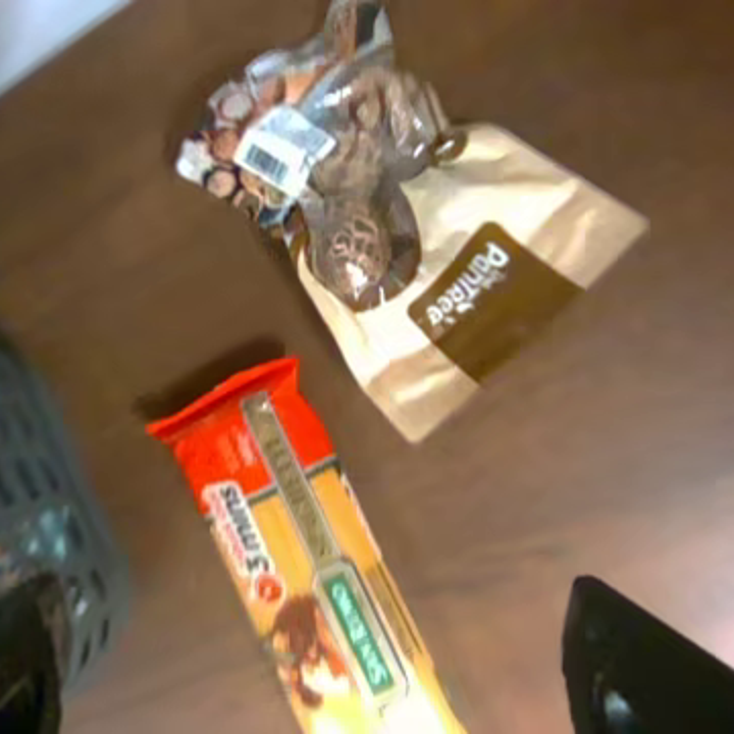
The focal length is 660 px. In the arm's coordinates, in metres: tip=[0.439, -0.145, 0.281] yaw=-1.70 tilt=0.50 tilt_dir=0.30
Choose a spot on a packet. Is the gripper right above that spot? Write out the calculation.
Packet: at (245, 437)
Spot straight below the gripper: (431, 436)
Gap right in the picture ≈ -0.101 m
Gap up in the picture ≈ -0.001 m
Picture right, in the arm's axes = (cos(yaw), sin(yaw)) = (cos(-1.70), sin(-1.70)) = (-0.129, -0.992)
Picture up, in the arm's axes = (-sin(yaw), cos(yaw)) = (0.992, -0.129)
Move = gap right × picture right + gap up × picture up = -0.101 × (-0.129, -0.992) + (-0.001) × (0.992, -0.129) = (0.012, 0.100) m
Goal = tip + move = (0.439, -0.145) + (0.012, 0.100) = (0.451, -0.045) m
Distance to move = √(0.012² + 0.100²) = 0.101 m
Lined up (within 0.02 m)? 0.101 ≥ 0.02, so no
